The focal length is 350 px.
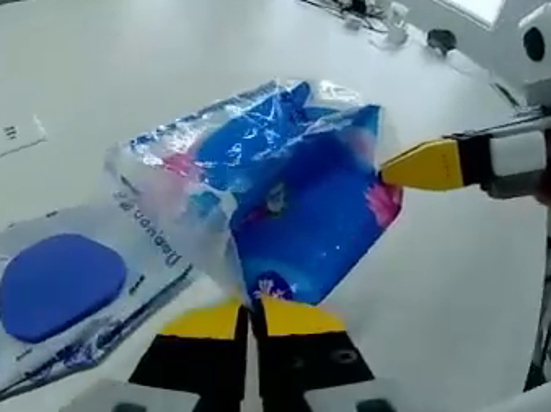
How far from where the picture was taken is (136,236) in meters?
0.26

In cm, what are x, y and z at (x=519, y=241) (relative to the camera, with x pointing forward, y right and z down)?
(43.0, 37.2, 7.2)

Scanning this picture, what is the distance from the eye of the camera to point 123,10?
0.64 m

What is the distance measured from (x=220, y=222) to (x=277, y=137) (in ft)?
0.17

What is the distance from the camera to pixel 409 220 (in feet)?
1.31

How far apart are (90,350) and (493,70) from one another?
2.19m

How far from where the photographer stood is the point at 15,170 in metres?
0.28

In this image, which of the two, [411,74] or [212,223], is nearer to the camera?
[212,223]

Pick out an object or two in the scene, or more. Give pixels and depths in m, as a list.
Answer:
- crinkly blue plastic bag (266,184): 0.136 m
- white table (127,54): 0.498 m

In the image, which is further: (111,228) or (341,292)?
(341,292)

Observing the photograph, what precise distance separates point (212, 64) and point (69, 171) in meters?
0.34

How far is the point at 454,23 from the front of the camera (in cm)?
164.0

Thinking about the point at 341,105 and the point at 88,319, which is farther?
the point at 88,319

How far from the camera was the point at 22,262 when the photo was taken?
0.698 ft

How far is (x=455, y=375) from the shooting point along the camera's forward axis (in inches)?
10.48

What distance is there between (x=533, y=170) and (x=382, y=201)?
0.09 m

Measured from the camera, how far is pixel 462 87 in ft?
2.91

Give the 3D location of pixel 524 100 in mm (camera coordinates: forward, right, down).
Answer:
(1087, 1029, -375)
